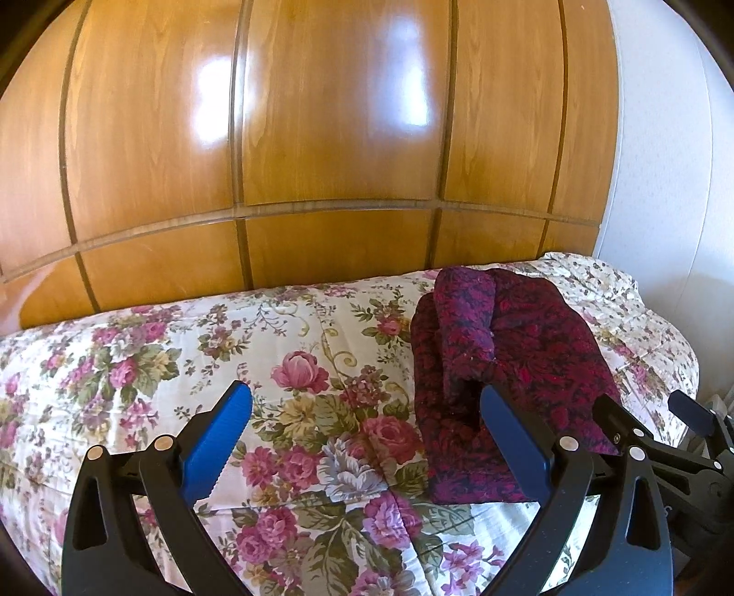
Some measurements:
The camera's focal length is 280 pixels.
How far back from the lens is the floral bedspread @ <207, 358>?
12.5 in

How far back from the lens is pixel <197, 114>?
12.7 in

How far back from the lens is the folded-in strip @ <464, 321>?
8.2 in

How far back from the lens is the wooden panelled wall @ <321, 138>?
16.2 in

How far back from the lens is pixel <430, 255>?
23.3 in

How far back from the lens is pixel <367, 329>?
15.1 in

